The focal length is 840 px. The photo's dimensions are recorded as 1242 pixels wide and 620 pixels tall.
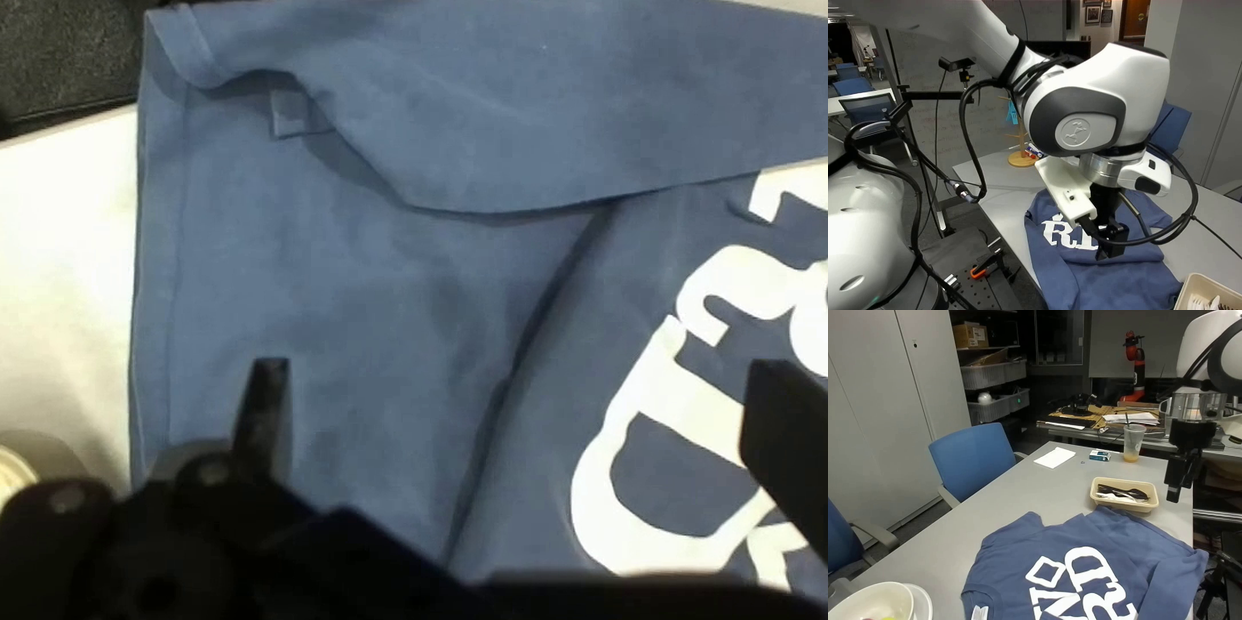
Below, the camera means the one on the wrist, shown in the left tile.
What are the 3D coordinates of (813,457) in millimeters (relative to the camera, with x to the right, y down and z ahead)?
(64, 23, 141)

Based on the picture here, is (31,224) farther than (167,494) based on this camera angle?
Yes

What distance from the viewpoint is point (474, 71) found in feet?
1.090

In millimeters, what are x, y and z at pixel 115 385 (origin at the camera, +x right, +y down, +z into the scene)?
(-136, 34, 374)

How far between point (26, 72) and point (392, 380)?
0.876 m

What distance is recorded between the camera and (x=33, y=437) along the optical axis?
1.222ft

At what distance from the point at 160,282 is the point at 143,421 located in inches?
2.41

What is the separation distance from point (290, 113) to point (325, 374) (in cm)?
11.5

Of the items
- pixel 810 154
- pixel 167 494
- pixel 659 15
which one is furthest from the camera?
pixel 810 154

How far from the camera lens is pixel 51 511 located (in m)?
0.102

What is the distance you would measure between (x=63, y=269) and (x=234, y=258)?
77 mm

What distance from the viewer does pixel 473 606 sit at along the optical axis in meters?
0.084

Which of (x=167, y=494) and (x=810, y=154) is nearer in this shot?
(x=167, y=494)

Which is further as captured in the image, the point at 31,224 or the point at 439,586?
the point at 31,224

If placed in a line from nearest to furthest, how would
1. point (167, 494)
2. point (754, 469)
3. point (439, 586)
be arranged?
point (439, 586), point (167, 494), point (754, 469)

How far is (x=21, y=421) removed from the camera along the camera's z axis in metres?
0.373

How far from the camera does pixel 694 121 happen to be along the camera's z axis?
0.350 metres

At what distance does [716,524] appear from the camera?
429 mm

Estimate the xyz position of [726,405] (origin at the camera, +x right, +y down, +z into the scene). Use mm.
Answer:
(147, 45, 410)

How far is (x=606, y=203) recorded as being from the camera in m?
0.364

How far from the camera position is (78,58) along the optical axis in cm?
103.1

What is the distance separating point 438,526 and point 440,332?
0.091m

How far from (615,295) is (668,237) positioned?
33 millimetres
